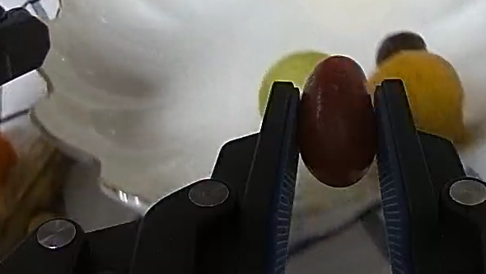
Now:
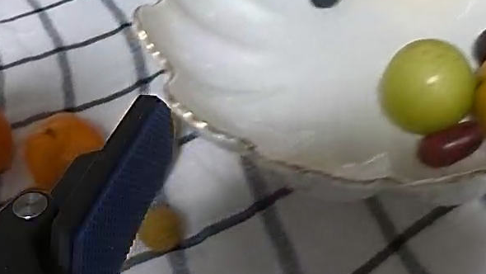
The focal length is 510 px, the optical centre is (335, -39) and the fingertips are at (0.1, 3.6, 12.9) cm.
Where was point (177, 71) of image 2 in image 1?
[58, 89]
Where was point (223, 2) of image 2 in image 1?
[127, 12]
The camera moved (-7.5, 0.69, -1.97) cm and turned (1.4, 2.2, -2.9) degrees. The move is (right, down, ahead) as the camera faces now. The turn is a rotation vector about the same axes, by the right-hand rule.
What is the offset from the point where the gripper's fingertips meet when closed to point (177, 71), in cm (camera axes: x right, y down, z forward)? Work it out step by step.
In image 1: (58, 89)
Lens distortion: too large to triangulate
Estimated depth: about 23.6 cm
Right of the camera: about -7.7 cm
Down from the camera: about 5.3 cm
Offset = (right, down, depth) - fingertips = (-7.7, 5.3, 23.6) - (0.1, 3.6, 12.9) = (-7.8, 1.7, 10.7) cm
Would closing now pinch that exact spot? no
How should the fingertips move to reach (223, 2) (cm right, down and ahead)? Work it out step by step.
In image 1: (127, 12)
Lens distortion: too large to triangulate
Estimated depth: about 32.5 cm
Right of the camera: about -7.3 cm
Down from the camera: about 2.6 cm
Offset = (right, down, depth) - fingertips = (-7.3, 2.6, 32.5) - (0.1, 3.6, 12.9) = (-7.4, -1.0, 19.6) cm
Would closing now pinch that exact spot? no
